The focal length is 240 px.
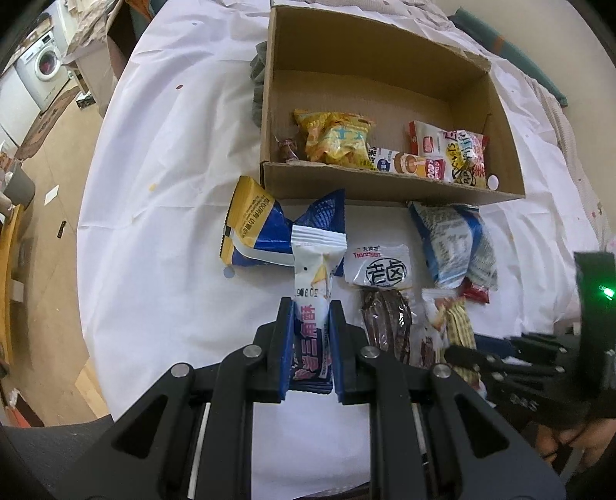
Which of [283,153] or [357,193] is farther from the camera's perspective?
[283,153]

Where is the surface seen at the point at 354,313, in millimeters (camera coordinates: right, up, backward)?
(38, -57, -194)

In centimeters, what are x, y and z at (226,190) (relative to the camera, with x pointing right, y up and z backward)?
(-7.9, 5.4, -21.2)

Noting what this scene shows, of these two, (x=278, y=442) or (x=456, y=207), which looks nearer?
(x=278, y=442)

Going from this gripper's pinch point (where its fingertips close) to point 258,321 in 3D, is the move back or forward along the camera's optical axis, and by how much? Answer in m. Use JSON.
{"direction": "forward", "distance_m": 0.050}

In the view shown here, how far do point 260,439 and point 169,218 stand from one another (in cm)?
21.2

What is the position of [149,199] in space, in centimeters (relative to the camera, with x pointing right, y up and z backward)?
(-16.3, 4.8, -19.8)

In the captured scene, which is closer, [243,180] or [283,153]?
[243,180]

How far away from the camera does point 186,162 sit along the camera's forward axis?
216 millimetres

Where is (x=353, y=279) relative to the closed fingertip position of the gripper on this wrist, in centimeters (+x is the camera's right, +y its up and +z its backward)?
(3.8, 0.6, -7.0)

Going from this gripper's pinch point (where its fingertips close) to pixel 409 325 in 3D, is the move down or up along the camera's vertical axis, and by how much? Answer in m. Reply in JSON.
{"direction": "down", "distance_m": 0.033}

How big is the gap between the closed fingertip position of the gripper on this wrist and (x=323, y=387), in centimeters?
4.6

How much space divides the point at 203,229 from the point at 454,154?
0.904 feet

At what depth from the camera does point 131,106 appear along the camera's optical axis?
20.2 cm

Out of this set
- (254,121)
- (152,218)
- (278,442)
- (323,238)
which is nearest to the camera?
(323,238)

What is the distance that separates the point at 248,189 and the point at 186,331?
0.124m

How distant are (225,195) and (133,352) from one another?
0.566 feet

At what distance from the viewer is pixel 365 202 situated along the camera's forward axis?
0.222 meters

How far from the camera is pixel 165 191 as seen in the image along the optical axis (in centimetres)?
20.3

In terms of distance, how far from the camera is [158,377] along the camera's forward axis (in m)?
0.149

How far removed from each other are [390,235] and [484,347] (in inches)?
5.53

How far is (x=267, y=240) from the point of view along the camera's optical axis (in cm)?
16.0

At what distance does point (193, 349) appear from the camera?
164 mm

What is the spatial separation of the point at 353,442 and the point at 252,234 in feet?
0.639

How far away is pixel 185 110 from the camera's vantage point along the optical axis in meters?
0.236

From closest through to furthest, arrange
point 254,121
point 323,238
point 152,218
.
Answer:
point 323,238 < point 152,218 < point 254,121

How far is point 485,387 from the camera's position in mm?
99
